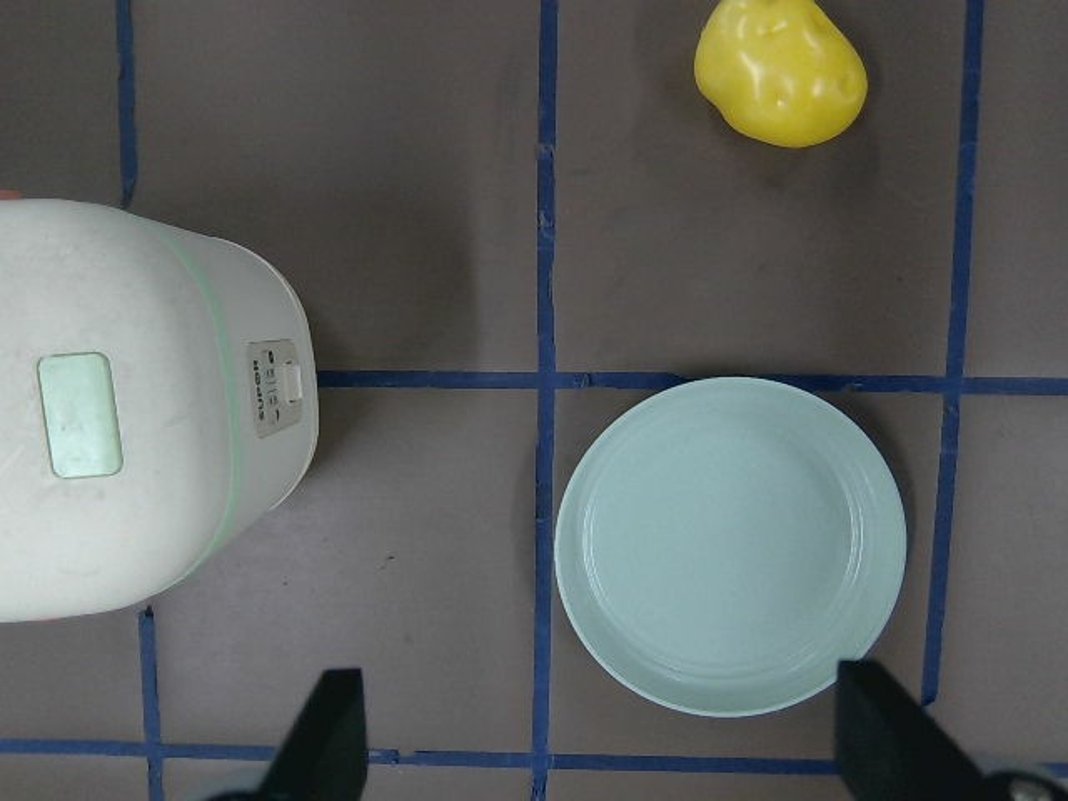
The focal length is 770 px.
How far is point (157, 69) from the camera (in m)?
0.444
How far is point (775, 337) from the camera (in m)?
0.452
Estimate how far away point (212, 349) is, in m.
0.302
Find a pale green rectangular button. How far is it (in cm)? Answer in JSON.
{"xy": [75, 382], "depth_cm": 27.6}
